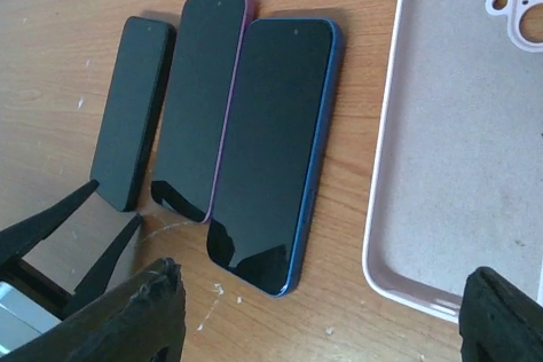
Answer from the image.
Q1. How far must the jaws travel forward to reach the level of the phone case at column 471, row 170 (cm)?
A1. 8

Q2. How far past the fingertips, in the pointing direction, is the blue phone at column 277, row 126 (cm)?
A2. 14

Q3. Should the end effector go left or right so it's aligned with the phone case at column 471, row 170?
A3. right

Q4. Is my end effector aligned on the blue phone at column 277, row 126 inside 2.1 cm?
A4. no

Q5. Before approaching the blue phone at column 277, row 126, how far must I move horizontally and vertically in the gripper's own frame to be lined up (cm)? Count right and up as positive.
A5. (-3, -4)

